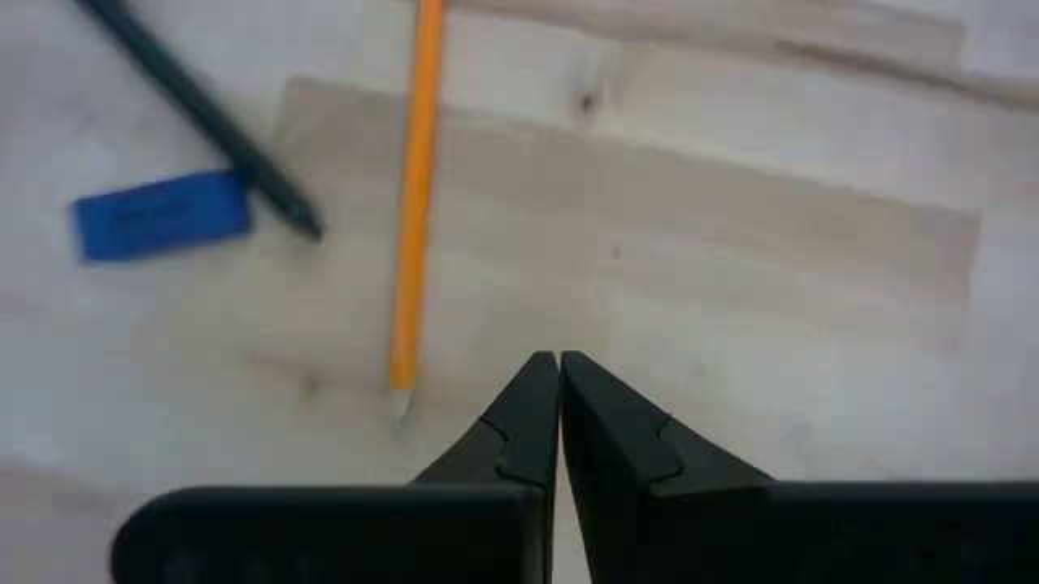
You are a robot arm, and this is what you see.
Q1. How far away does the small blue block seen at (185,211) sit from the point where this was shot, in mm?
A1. 158

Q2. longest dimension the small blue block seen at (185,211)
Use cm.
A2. 5.0

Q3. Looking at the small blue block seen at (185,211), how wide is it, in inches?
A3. 0.8

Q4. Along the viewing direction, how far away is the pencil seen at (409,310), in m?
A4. 0.161

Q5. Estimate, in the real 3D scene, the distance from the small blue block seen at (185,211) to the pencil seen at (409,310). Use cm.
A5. 7.4

